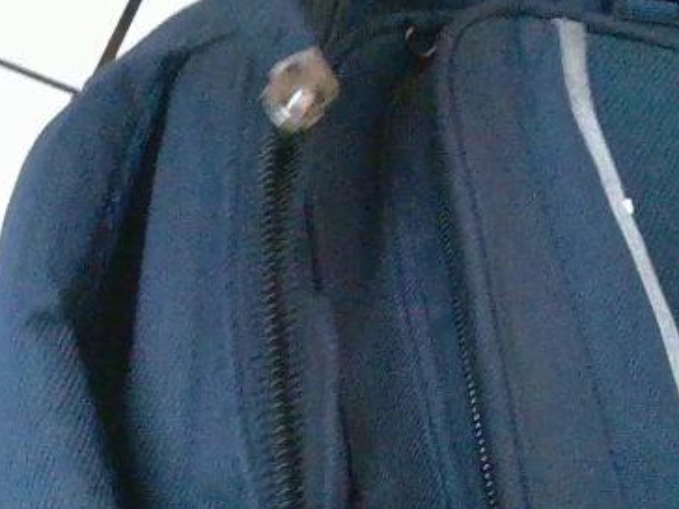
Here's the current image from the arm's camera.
depth of the spot at pixel (84, 273)
Measure in centimeters. Leave out the unit. 11.9
Which is at a greater distance from the camera, the spot at pixel (90, 500) or the spot at pixel (101, 110)? spot at pixel (101, 110)
I want to know how far the spot at pixel (191, 385) is from the camera. Measure in centimeters. Leave out the unit. 10.8
